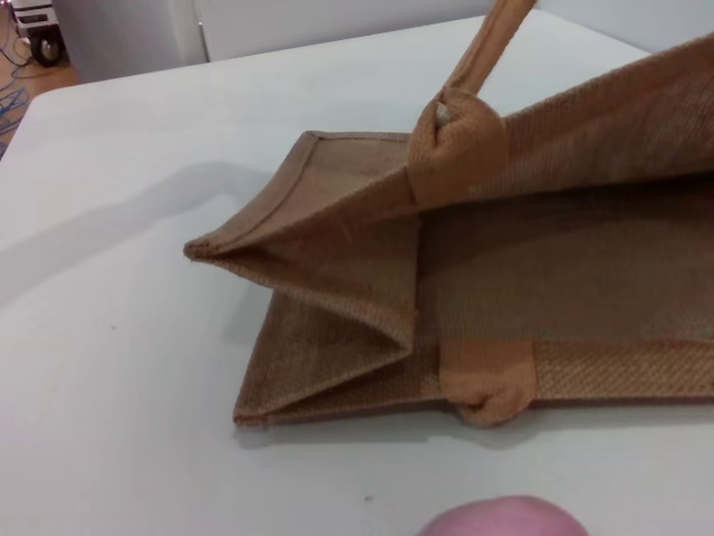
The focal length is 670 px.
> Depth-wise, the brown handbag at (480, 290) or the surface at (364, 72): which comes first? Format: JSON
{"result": "brown handbag at (480, 290)"}
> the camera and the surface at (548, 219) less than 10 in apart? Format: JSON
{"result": false}
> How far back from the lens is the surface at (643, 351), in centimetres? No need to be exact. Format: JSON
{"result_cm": 30}
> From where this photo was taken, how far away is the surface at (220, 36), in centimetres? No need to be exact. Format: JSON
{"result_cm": 75}
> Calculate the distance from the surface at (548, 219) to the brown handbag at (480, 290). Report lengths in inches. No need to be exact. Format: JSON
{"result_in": 3}
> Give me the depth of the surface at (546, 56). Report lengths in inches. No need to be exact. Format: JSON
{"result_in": 26}
